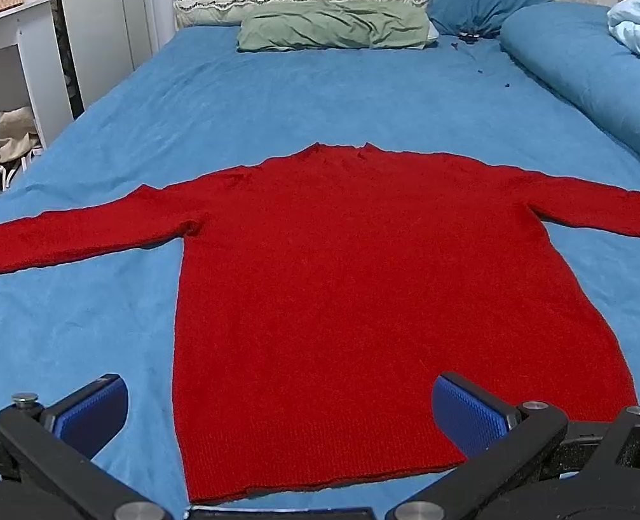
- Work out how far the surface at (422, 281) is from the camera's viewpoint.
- 0.481 m
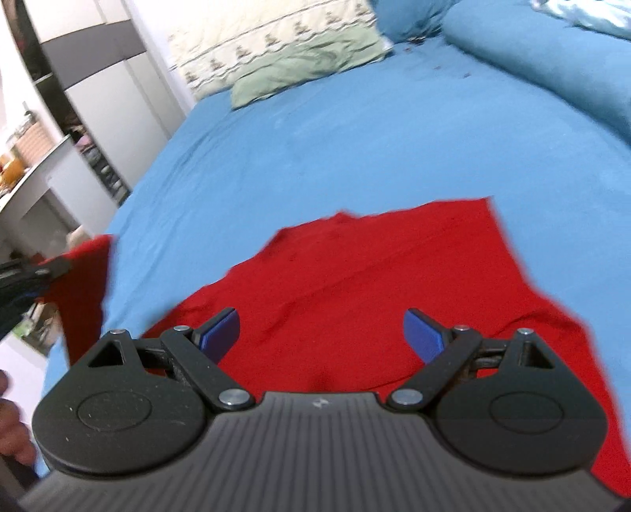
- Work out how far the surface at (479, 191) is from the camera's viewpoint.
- 0.371 m
